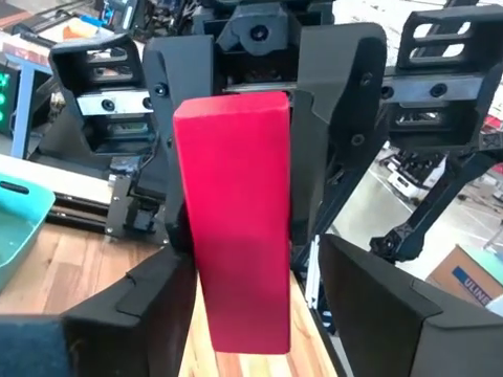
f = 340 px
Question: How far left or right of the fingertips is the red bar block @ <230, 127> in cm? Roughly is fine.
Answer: left 1

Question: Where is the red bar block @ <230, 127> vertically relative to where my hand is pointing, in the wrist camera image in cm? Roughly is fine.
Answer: up 4

